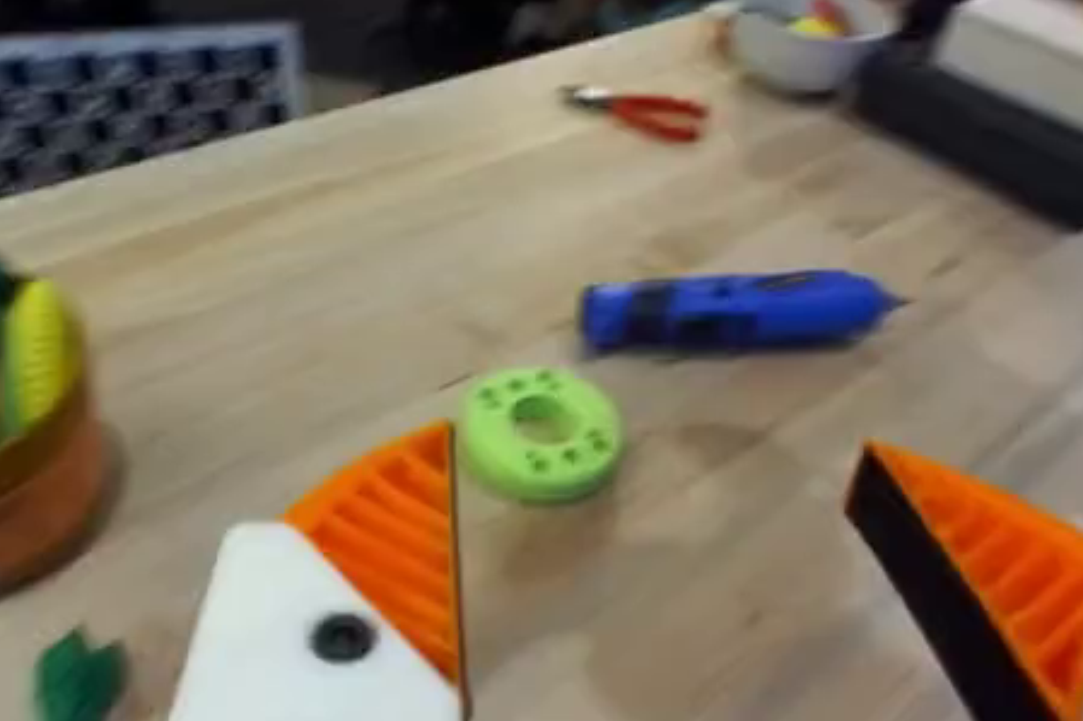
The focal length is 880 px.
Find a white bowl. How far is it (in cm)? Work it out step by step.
Location: (799, 61)
Endpoints: (729, 33), (893, 33)
Apparent size = 893 − 729 = 164 px
Real size ≈ 14.5 cm
Distance = focal length × real size / apparent size = 880 × 14.5 / 164 = 77.8 cm
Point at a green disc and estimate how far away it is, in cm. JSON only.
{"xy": [541, 435], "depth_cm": 50.0}
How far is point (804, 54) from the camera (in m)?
0.794
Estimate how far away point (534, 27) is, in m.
2.640
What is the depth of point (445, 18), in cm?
280.7
